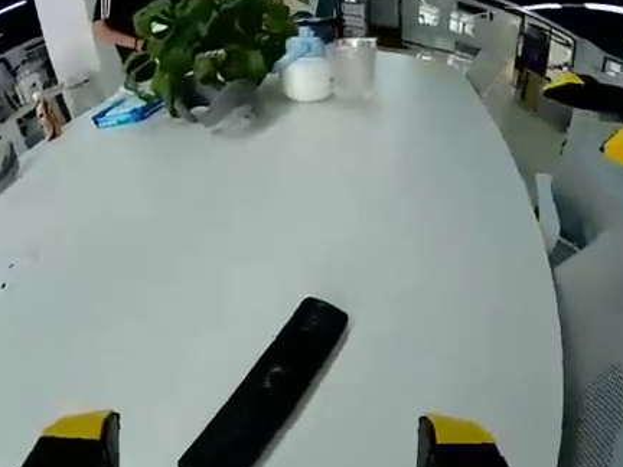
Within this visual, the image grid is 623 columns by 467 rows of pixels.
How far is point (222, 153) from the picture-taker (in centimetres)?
41.4

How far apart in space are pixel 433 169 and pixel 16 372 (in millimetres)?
538

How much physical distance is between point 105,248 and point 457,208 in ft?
1.306

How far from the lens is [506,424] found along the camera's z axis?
154mm

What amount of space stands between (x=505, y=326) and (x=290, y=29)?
2.111ft

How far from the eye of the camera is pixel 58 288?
9.09 inches

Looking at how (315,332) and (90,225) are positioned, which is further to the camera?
(90,225)

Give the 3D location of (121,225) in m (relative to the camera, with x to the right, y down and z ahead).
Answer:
(-0.214, -0.016, 0.301)

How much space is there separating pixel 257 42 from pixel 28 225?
49.8 centimetres

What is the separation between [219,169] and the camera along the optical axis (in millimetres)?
381

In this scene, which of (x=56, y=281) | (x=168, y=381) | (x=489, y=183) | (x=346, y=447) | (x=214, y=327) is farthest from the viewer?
(x=489, y=183)

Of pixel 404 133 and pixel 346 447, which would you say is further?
pixel 404 133

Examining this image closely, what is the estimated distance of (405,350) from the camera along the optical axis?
0.660 ft

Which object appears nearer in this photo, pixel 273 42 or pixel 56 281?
pixel 56 281

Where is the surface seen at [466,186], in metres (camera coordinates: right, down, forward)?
(0.208, -0.068, 0.369)

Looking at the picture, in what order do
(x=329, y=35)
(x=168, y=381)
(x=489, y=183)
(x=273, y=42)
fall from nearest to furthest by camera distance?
(x=168, y=381) → (x=489, y=183) → (x=273, y=42) → (x=329, y=35)

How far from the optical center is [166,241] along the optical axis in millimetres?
280

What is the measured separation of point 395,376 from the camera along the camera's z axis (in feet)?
0.613

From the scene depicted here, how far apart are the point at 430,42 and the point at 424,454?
6.857 metres

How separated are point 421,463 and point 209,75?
57.4 cm

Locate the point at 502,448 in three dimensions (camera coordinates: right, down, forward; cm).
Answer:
(14.2, 13.9, 14.1)

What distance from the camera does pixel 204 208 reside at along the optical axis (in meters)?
0.318

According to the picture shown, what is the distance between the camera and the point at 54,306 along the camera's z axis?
214 mm
